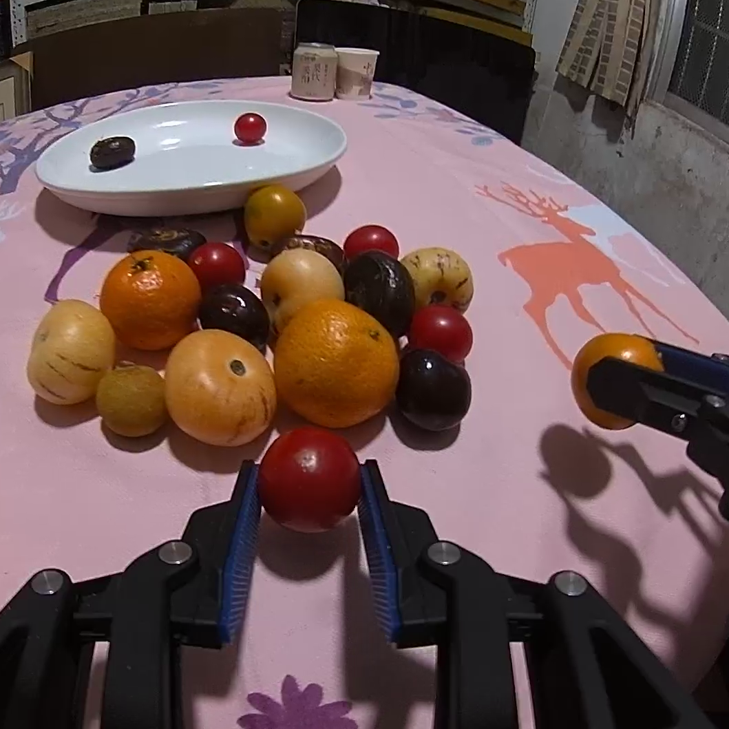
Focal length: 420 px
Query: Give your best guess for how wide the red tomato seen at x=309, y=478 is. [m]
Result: My estimate is 0.028 m.
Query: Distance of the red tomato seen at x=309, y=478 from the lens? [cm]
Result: It's 10.8 cm away.
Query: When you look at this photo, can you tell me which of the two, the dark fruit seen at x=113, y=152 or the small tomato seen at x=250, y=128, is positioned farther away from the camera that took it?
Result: I think the small tomato.
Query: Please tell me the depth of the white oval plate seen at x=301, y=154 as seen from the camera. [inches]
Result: 13.3 in.
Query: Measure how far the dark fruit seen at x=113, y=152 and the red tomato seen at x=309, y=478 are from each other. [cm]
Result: Estimated: 32.8 cm.
